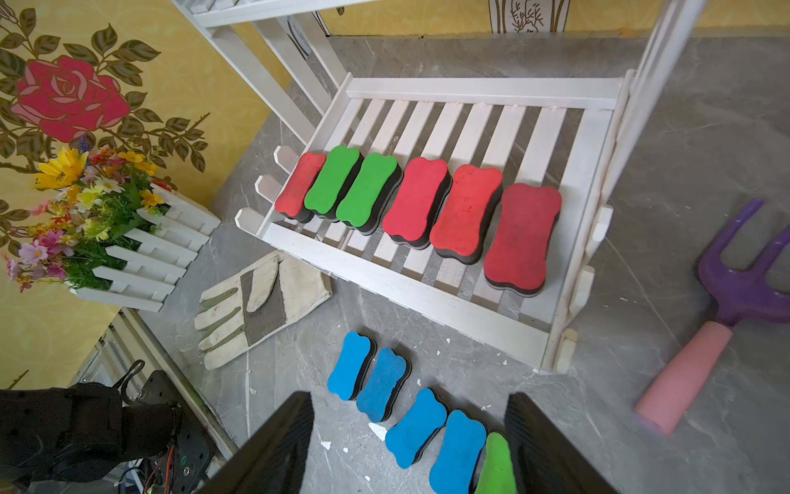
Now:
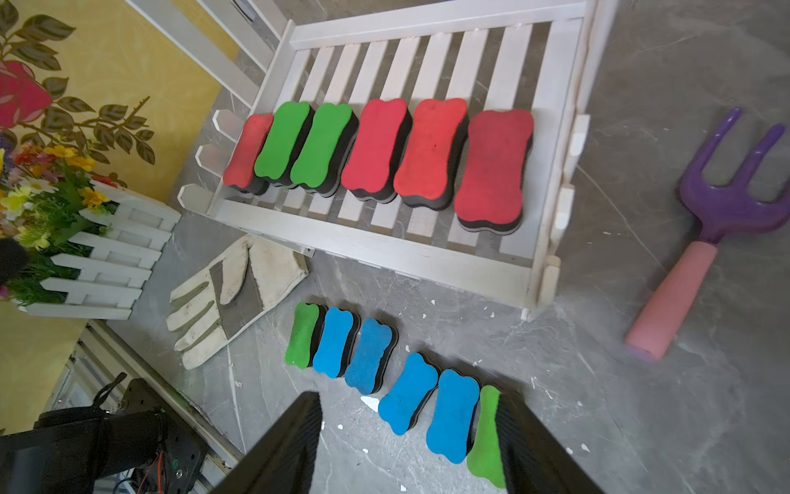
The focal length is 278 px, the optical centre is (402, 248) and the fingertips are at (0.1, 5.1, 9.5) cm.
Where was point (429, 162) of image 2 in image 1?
[464, 222]
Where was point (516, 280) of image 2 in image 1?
[535, 342]
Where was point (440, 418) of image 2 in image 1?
[444, 457]
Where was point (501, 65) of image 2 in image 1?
[536, 139]
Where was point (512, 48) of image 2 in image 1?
[547, 126]
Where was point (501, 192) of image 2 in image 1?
[527, 260]
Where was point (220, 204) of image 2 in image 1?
[268, 226]
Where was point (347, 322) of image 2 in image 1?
[364, 348]
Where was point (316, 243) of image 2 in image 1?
[352, 277]
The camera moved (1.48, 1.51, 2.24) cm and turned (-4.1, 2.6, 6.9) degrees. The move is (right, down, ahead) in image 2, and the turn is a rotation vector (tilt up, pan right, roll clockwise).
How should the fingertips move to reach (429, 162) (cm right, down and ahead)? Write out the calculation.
Match in image 1: (464, 222)
Lens distortion: small, but non-square pixels can throw off triangulation
Depth ≈ 18.2 cm
Right of the camera ≈ 1.8 cm
Down from the camera ≈ -5.2 cm
From the fingertips = (right, down, depth) − fingertips = (1.8, -5.2, 18.2) − (0.1, 5.1, 9.5) = (1.7, -10.3, 8.7) cm
Between the fingers? no
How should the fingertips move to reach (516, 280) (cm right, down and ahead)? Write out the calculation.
Match in image 1: (535, 342)
Lens distortion: small, but non-square pixels can throw off triangulation
Depth ≈ 15.4 cm
Right of the camera ≈ 6.3 cm
Down from the camera ≈ 1.6 cm
From the fingertips = (right, down, depth) − fingertips = (6.3, 1.6, 15.4) − (0.1, 5.1, 9.5) = (6.2, -3.5, 5.9) cm
Between the fingers? no
